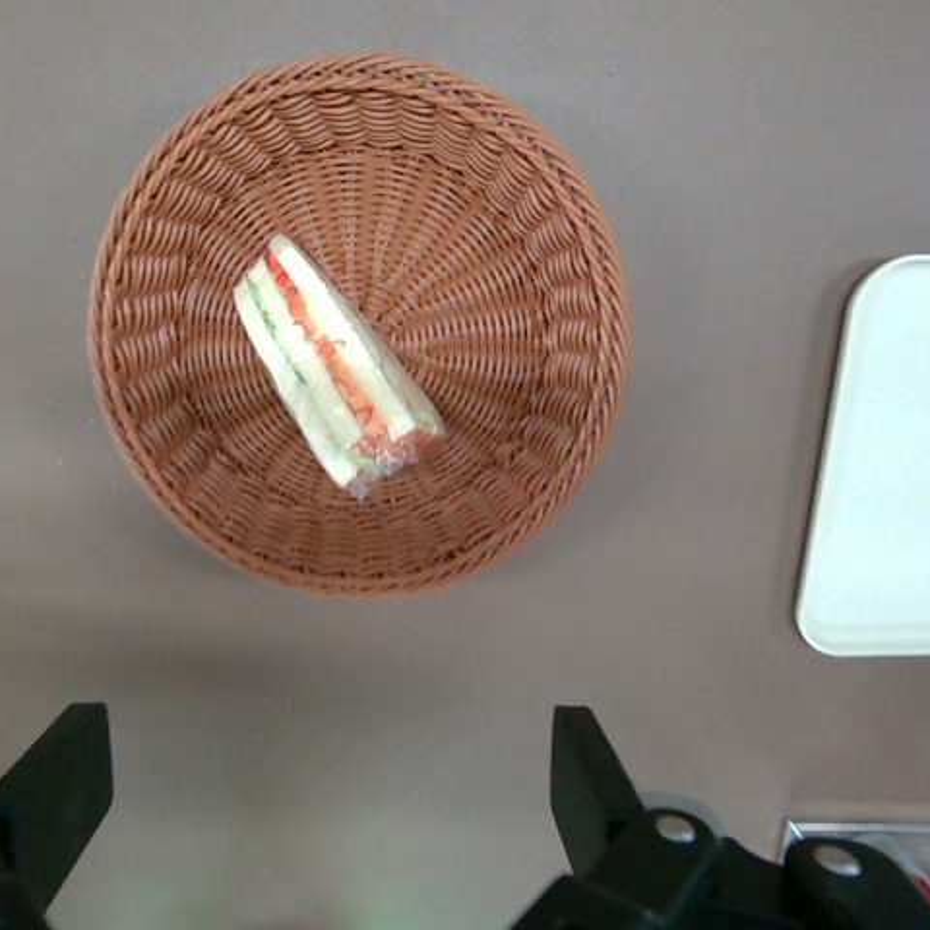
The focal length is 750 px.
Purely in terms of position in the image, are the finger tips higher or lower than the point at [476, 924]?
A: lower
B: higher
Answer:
B
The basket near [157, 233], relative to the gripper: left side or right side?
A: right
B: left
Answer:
B
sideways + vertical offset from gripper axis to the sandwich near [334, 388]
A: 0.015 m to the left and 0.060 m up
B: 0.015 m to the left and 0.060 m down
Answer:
A
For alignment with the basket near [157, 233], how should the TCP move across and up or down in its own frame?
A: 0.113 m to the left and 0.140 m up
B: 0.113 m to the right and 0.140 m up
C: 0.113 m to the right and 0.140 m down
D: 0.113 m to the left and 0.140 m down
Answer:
A
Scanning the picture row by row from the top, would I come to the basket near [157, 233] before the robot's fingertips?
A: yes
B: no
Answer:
A
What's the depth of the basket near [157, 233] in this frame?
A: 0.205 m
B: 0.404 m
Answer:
B
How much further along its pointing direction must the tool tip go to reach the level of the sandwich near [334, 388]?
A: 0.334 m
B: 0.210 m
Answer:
B
